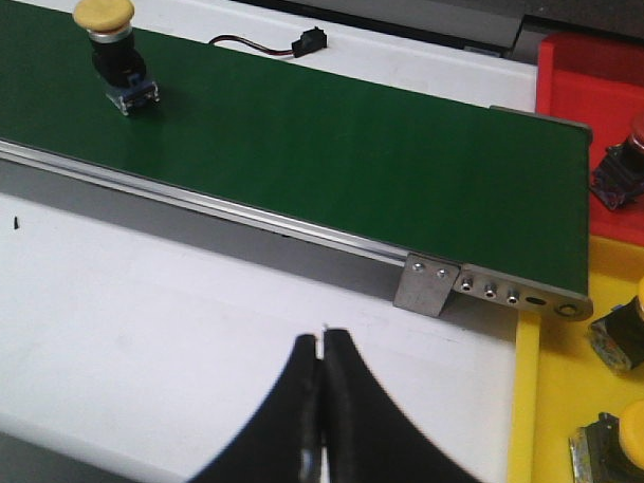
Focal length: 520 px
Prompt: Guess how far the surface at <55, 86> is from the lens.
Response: About 15.7 inches

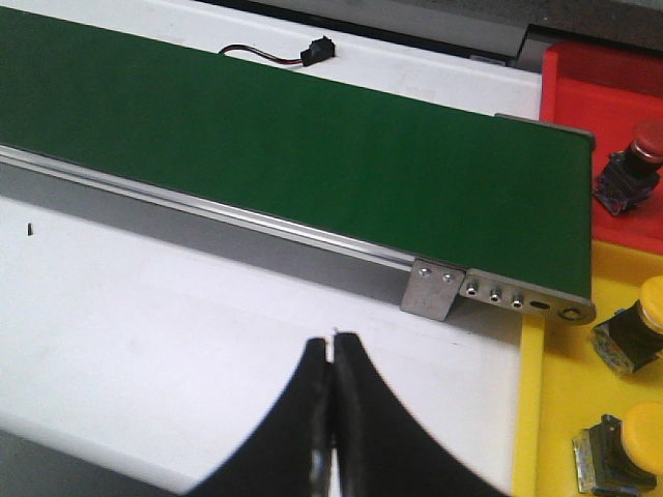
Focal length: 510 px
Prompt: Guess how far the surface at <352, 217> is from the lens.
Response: About 13.6 inches

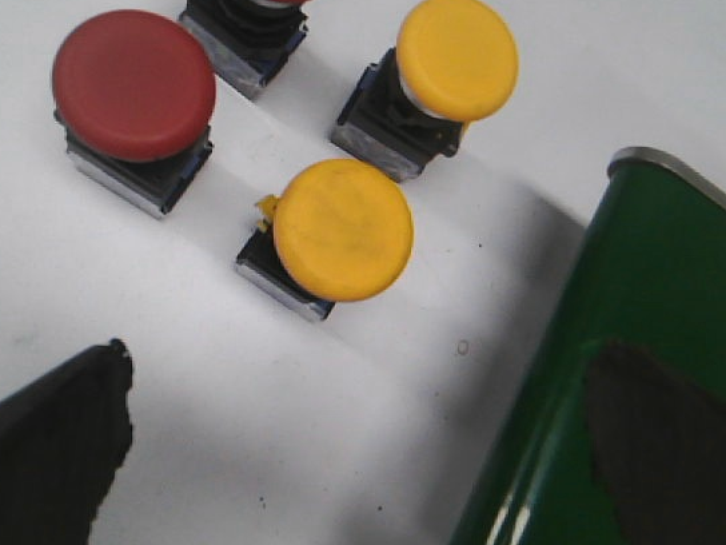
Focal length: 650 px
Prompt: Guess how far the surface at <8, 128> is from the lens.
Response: About 8.6 inches

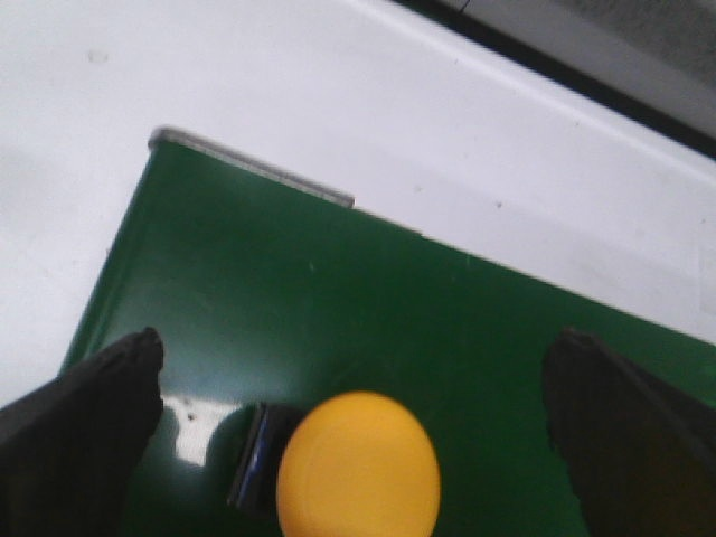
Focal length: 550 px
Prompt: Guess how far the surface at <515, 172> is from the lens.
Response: About 13.5 inches

